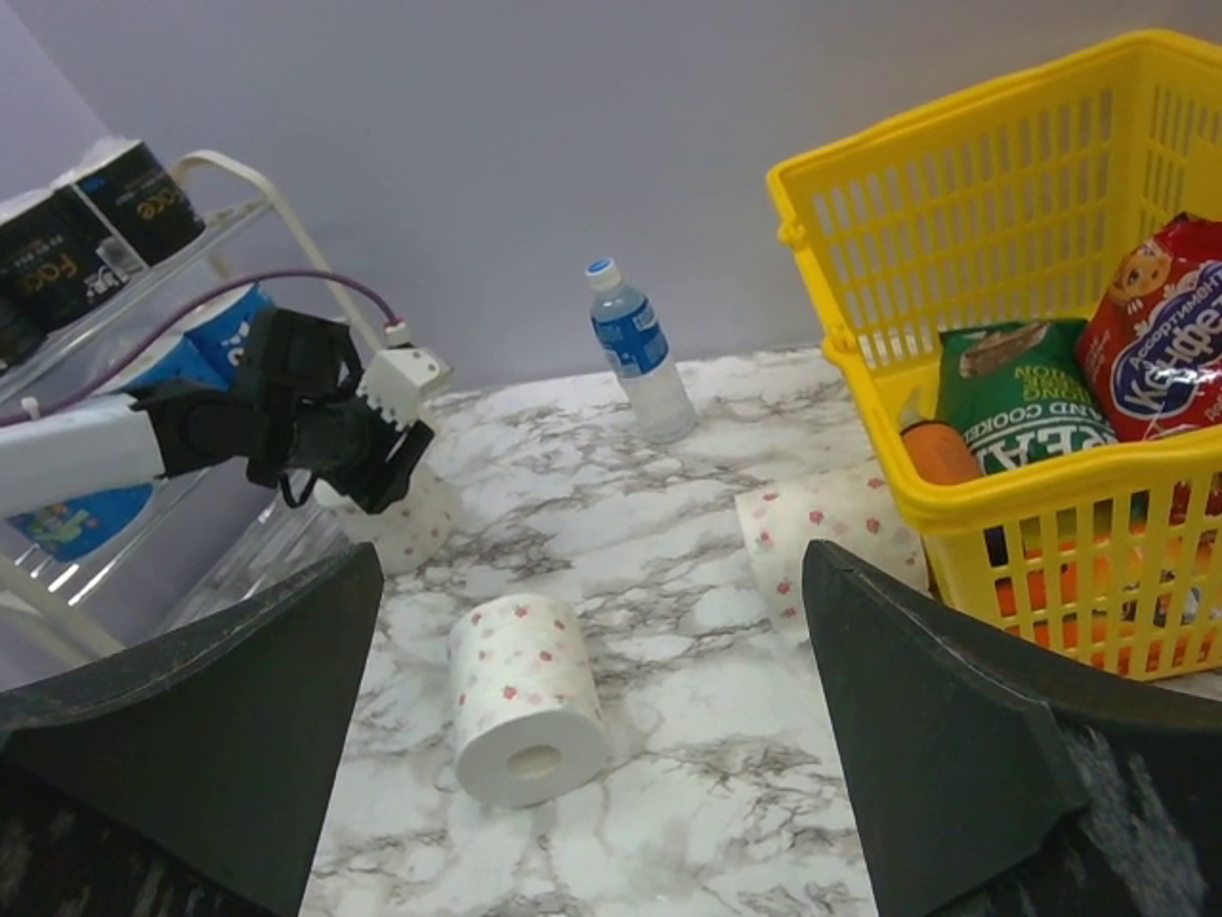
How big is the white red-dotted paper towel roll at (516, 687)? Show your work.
Physical size ≈ 15.1 cm
Opposite edges: (497, 600), (541, 802)
Size in pixels = √((541 − 497)² + (802 − 600)²) = 207 px
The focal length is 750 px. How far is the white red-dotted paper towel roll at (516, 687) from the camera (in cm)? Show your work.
Distance from the camera = focal length × physical size ÷ size in pixels = 750 × 15.1 ÷ 207 = 54.7 cm
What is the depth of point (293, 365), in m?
0.587
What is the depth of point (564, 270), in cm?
90.4
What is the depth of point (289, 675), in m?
0.108
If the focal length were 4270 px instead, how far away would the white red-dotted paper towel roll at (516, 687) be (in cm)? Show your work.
Distance from the camera = focal length × physical size ÷ size in pixels = 4270 × 15.1 ÷ 207 = 311.5 cm
